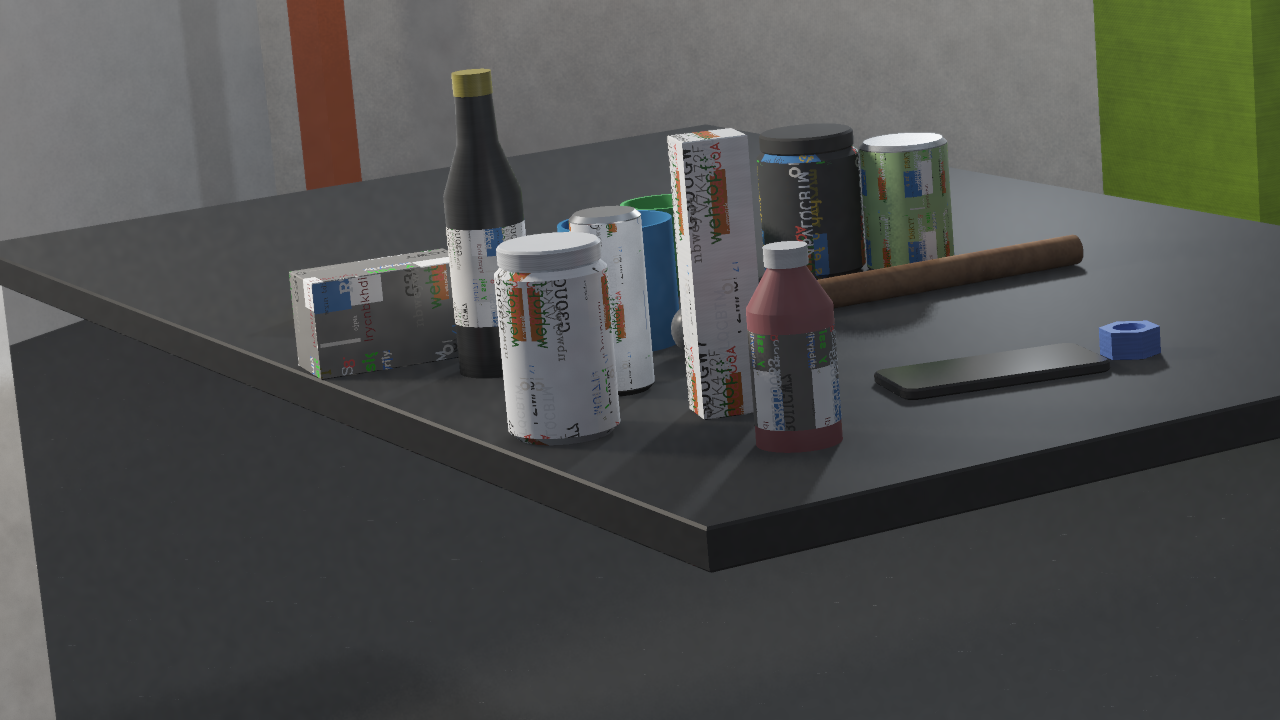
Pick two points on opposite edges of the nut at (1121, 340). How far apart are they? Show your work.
Real span ≈ 4.3 cm
Endpoints: (1099, 340), (1159, 340)
Span in the image = 1159 - 1099 = 60 px
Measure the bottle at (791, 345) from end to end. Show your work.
Real span ≈ 14.2 cm
Endpoints: (784, 241), (800, 451)
Span in the image = sqrt((800 - 784)^2 + (451 - 241)^2) = 211 px
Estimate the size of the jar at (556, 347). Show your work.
Real span ≈ 14.8 cm
Endpoints: (547, 233), (565, 444)
Span in the image = sqrt((565 - 547)^2 + (444 - 233)^2) = 212 px
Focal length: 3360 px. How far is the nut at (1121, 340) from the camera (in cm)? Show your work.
Depth = focal length * real span / span in the image = 3360 * 4.3 / 60 = 240.8 cm
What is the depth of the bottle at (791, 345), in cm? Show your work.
Depth = focal length * real span / span in the image = 3360 * 14.2 / 211 = 226.1 cm
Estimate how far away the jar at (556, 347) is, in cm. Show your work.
Depth = focal length * real span / span in the image = 3360 * 14.8 / 212 = 234.6 cm
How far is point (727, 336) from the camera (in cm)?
236.2
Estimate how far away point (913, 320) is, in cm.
263.8
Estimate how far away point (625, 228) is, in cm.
243.8
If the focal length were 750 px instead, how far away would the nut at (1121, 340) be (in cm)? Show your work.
Depth = focal length * real span / span in the image = 750 * 4.3 / 60 = 53.8 cm
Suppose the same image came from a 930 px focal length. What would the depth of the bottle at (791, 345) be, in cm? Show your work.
Depth = focal length * real span / span in the image = 930 * 14.2 / 211 = 62.6 cm
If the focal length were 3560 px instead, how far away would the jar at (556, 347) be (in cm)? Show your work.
Depth = focal length * real span / span in the image = 3560 * 14.8 / 212 = 248.5 cm
